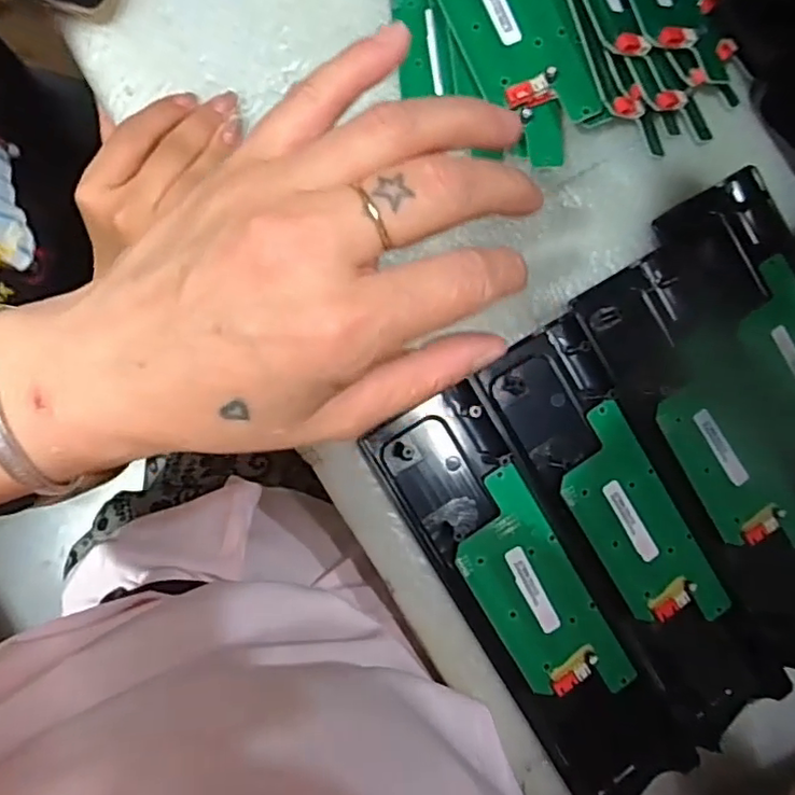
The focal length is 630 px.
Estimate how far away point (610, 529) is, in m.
0.342
